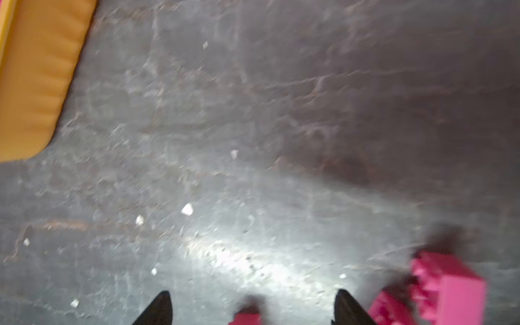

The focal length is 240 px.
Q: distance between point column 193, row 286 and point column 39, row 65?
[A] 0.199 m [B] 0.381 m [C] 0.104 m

[A] 0.199 m

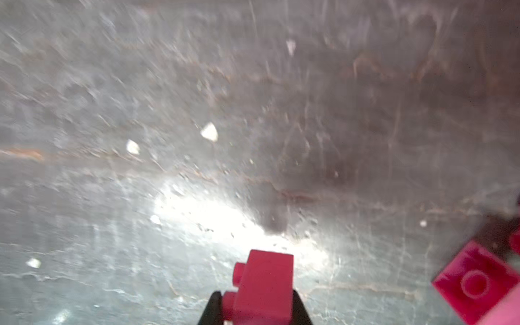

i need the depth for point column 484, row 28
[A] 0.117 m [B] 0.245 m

[A] 0.117 m

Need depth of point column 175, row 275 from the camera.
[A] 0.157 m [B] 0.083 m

[A] 0.157 m

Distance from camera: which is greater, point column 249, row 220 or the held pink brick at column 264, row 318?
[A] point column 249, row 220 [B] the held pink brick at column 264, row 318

[A] point column 249, row 220

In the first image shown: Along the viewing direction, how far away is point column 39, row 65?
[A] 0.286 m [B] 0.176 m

[B] 0.176 m

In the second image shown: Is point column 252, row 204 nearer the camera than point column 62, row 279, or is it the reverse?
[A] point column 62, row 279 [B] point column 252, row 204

[B] point column 252, row 204

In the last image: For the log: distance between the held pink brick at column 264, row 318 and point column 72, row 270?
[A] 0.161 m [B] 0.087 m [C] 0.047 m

[A] 0.161 m

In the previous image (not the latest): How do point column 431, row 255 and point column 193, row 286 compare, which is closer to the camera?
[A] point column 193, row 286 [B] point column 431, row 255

[B] point column 431, row 255

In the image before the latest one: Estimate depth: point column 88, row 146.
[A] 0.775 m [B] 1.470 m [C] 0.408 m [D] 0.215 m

[D] 0.215 m

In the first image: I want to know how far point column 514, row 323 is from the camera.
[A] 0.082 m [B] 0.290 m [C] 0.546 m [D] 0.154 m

[D] 0.154 m

